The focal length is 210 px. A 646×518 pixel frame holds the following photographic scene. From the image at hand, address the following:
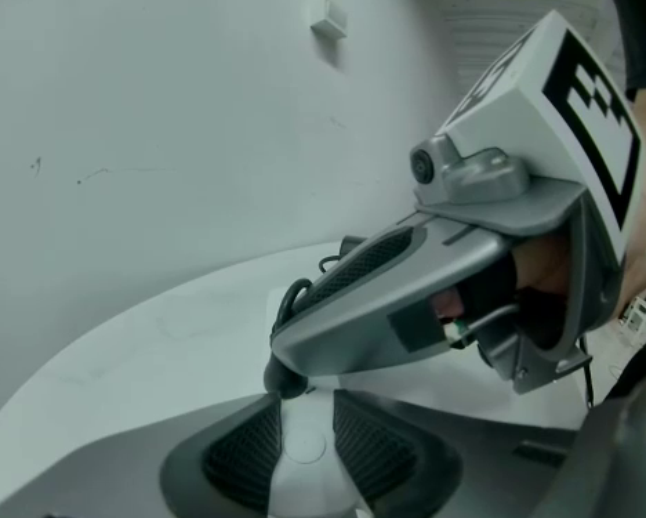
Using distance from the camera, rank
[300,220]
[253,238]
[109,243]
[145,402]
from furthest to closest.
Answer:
[300,220]
[253,238]
[109,243]
[145,402]

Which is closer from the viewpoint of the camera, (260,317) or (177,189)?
(260,317)

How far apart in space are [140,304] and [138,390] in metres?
0.157

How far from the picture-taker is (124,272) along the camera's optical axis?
22.9cm

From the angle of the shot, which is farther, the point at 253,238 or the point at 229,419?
the point at 253,238

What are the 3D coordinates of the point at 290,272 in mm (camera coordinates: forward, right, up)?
(355, -56, -23)

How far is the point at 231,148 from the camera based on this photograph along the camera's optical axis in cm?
32.5

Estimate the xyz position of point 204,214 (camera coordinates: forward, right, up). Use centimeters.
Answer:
(31.7, -19.4, 7.9)

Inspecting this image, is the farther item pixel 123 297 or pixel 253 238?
pixel 253 238

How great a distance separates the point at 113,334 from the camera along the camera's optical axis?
6.20 inches

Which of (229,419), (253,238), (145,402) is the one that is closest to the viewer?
(229,419)

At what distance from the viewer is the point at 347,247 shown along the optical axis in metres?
0.316

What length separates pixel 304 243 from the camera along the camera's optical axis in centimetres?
52.7

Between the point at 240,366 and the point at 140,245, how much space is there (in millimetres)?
247

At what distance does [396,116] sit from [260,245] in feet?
2.482

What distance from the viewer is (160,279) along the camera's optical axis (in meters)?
0.275

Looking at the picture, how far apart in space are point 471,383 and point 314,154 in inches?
19.95

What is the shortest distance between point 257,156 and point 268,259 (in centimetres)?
20.0

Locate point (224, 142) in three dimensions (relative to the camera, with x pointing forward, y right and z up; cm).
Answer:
(31.3, -16.0, 20.1)

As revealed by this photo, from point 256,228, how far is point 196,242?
123mm

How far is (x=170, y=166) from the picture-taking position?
0.842ft

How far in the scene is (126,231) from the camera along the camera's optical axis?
0.733 ft

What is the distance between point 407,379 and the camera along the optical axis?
0.149 meters
